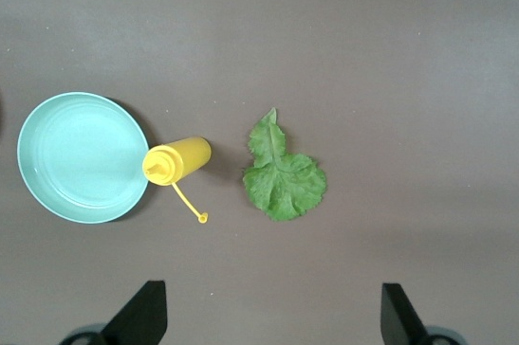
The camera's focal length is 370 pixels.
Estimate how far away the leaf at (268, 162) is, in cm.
57.1
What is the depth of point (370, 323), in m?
0.605
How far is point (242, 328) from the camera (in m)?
0.611
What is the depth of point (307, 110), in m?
0.551
